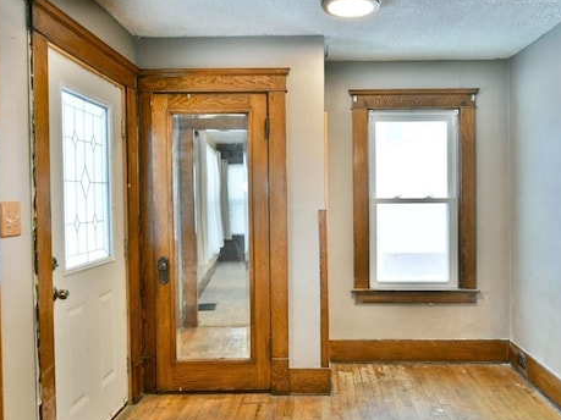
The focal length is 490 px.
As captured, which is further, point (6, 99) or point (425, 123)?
point (425, 123)

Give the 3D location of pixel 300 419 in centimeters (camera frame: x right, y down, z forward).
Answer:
(12, 124, 287)

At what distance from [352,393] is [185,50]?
254cm

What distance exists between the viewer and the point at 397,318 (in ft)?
12.7

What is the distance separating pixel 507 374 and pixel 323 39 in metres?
2.74

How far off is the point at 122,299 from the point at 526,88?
10.2 feet

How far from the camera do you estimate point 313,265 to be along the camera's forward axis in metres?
3.27

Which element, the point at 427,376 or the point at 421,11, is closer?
the point at 421,11

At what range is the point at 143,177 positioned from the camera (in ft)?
10.9

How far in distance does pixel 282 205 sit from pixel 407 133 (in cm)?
133

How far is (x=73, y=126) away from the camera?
2.62 meters

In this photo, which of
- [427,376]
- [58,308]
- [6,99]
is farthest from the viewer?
[427,376]

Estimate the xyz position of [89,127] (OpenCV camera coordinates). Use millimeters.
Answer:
(-1048, -452, 2798)

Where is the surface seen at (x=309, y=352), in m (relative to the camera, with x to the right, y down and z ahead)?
(0.20, 0.95, 3.25)

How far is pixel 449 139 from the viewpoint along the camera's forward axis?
388 centimetres

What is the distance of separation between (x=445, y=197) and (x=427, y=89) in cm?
86

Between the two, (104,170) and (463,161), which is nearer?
(104,170)

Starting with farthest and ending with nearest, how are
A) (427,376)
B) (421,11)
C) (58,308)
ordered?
(427,376) > (421,11) > (58,308)

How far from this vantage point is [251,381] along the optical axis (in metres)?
3.30

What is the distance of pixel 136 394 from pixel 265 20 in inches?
98.1

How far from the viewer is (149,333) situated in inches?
131

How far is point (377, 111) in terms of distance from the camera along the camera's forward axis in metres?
3.90

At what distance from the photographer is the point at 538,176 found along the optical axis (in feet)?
10.8
